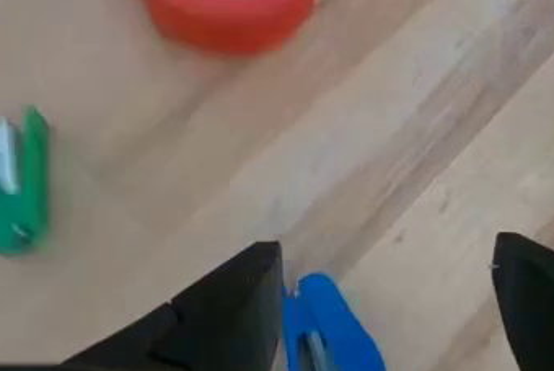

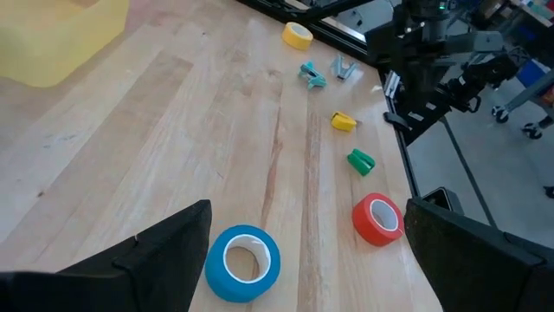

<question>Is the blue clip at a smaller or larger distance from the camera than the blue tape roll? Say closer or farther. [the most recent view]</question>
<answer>farther</answer>
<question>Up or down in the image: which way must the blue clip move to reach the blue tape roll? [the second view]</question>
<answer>down</answer>
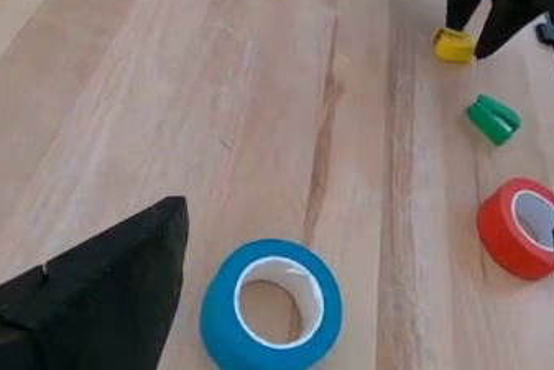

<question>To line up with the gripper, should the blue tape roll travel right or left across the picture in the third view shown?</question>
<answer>right</answer>
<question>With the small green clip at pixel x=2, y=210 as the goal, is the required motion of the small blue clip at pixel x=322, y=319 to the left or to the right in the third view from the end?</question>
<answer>left</answer>
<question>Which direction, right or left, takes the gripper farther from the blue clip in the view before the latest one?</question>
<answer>left</answer>
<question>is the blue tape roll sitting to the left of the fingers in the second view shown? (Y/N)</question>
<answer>Y</answer>
